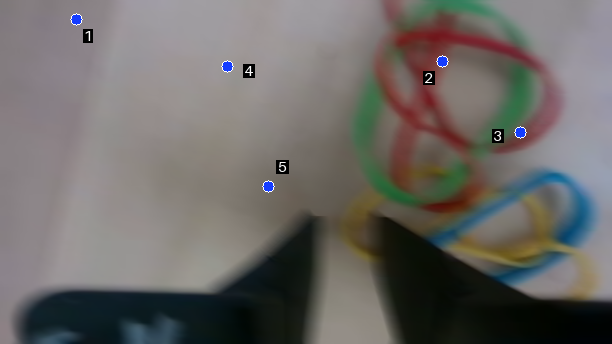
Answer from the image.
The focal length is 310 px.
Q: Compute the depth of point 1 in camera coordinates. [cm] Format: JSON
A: {"value_cm": 9.7}
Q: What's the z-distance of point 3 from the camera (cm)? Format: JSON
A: {"value_cm": 10.3}
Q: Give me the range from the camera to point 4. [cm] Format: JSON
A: {"value_cm": 10.0}
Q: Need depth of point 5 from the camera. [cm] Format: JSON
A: {"value_cm": 10.6}
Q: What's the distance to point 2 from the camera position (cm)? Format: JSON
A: {"value_cm": 9.9}
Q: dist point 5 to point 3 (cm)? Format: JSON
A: {"value_cm": 8.7}
